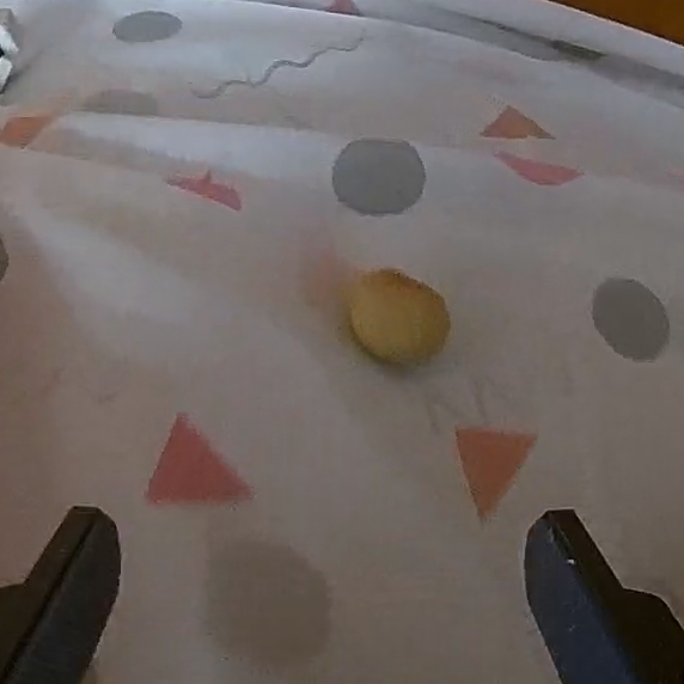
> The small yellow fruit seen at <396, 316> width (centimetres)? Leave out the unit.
3.0
